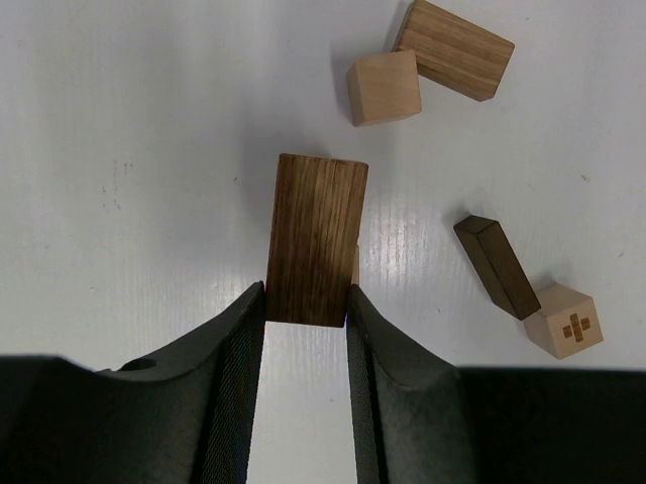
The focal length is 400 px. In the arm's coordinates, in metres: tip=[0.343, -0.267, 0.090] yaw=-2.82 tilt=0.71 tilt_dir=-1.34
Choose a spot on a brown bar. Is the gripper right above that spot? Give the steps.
Brown bar: pixel (316, 237)
Spot straight below the gripper: (305, 291)
Error right in the picture ≈ 0.003 m
Error up in the picture ≈ 0.023 m
Picture right, in the arm's axes = (cos(yaw), sin(yaw)) = (cos(-2.82), sin(-2.82)) = (-0.949, -0.316)
Picture up, in the arm's axes = (-sin(yaw), cos(yaw)) = (0.316, -0.949)
Move = error right × picture right + error up × picture up = 0.003 × (-0.949, -0.316) + 0.023 × (0.316, -0.949) = (0.004, -0.023) m
New position = tip + move = (0.343, -0.267) + (0.004, -0.023) = (0.347, -0.290) m
Distance to move = √(0.004² + (-0.023)²) = 0.023 m
Lined up (within 0.02 m)? 0.023 ≥ 0.02, so no
